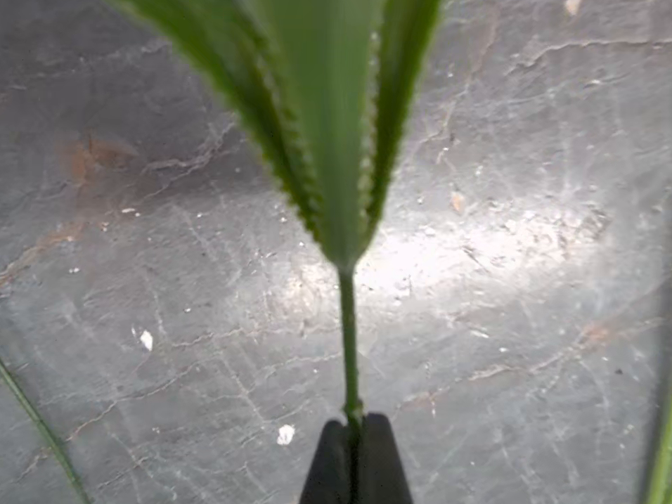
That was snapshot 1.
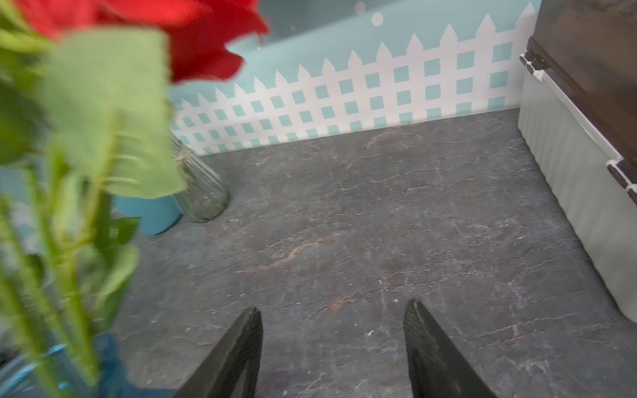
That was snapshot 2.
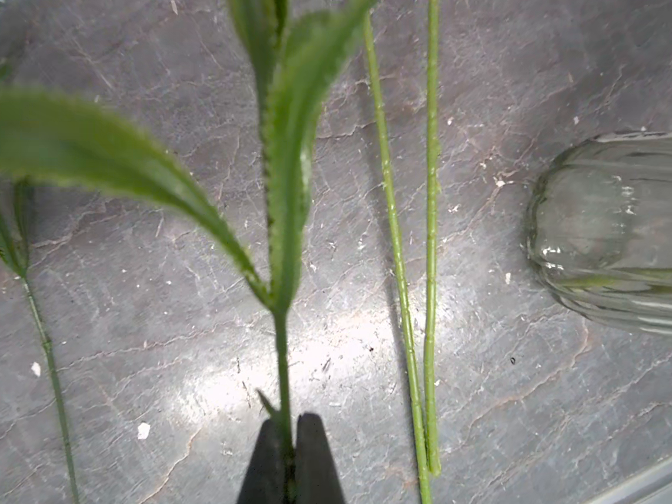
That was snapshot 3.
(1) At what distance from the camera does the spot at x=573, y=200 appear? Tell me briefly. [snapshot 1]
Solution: 0.155 m or so.
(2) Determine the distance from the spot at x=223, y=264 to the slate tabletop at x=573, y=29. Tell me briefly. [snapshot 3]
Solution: The distance is about 0.251 m.
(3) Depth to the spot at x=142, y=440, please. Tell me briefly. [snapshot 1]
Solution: About 0.178 m from the camera.
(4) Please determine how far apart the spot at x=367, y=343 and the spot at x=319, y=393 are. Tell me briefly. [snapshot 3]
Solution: Around 0.039 m, point to point.
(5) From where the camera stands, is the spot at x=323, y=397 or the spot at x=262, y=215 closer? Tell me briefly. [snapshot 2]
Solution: The spot at x=323, y=397 is the nearer one.
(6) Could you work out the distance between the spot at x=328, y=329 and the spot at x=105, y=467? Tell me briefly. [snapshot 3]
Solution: Around 0.133 m.
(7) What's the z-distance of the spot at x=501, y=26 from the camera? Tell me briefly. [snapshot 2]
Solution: 0.427 m or so.
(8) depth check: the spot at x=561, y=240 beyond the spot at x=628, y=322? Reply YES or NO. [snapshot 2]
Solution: YES
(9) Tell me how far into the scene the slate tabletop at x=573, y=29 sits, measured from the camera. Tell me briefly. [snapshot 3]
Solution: Roughly 0.253 m.
